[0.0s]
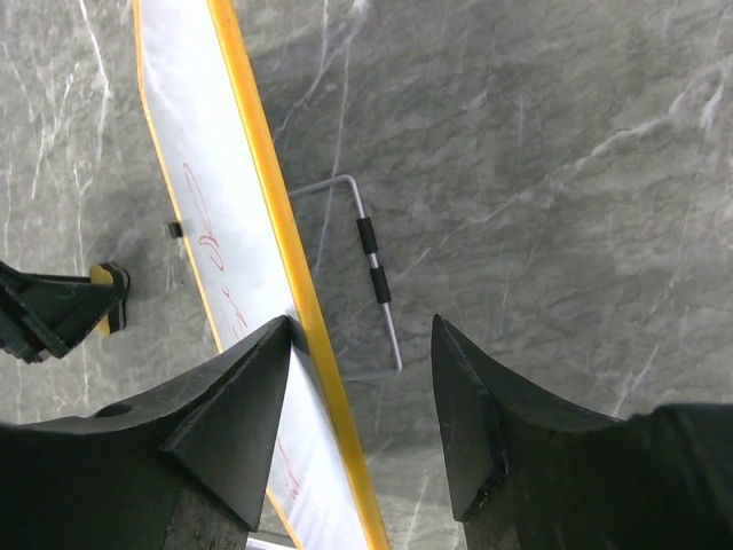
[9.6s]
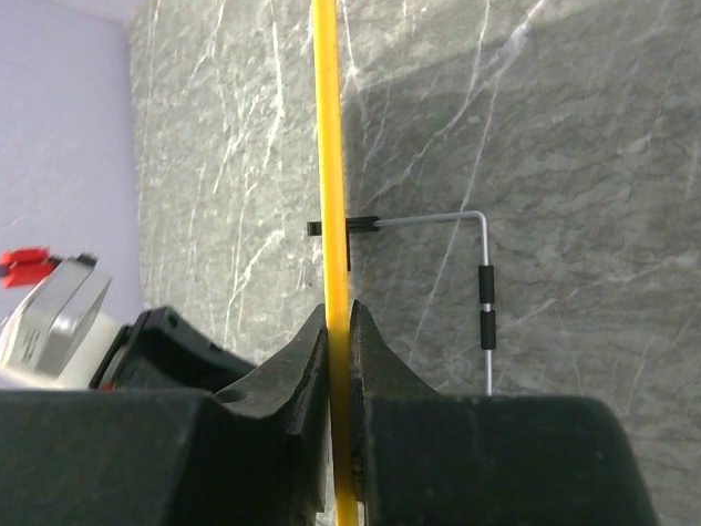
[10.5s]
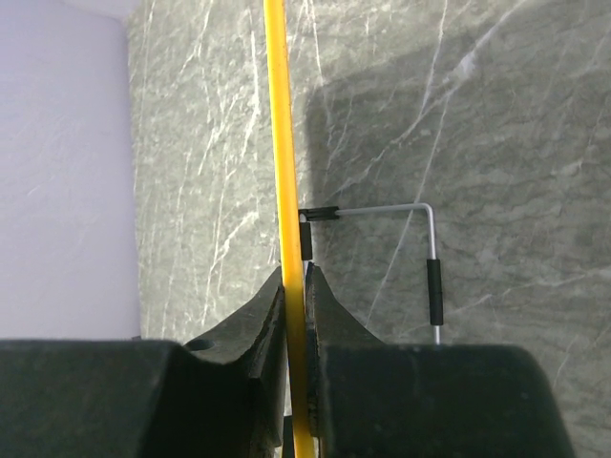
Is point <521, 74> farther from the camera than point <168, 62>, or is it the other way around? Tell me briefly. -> Farther: point <168, 62>
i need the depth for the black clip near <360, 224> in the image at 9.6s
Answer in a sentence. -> It's roughly 38.0 cm from the lens.
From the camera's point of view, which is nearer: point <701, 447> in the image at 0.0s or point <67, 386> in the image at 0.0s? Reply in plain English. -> Point <701, 447> in the image at 0.0s, by the look of it.
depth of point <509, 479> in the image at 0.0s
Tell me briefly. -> About 6.2 cm.
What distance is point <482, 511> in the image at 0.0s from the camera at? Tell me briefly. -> 7.7 cm from the camera.
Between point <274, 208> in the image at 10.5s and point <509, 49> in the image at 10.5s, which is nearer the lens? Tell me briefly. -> Looks like point <509, 49> in the image at 10.5s.
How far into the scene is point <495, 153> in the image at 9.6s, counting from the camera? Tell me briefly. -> 29.1 cm from the camera.
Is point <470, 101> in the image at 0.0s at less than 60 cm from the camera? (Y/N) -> Y
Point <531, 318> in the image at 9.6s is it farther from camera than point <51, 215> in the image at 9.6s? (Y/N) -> N
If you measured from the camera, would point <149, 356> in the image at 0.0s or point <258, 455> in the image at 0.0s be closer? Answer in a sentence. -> Point <258, 455> in the image at 0.0s is in front.
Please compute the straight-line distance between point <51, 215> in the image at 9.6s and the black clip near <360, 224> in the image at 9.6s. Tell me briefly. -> Close to 64.2 cm.
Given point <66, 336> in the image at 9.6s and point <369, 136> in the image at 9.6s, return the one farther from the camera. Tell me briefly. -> Farther: point <369, 136> in the image at 9.6s
